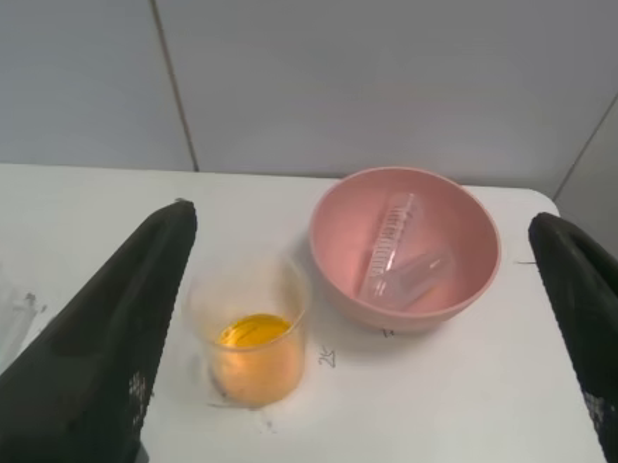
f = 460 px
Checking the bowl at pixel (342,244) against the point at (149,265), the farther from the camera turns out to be the bowl at pixel (342,244).
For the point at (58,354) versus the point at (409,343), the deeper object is the point at (409,343).
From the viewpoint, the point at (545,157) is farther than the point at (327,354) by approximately 4 inches.
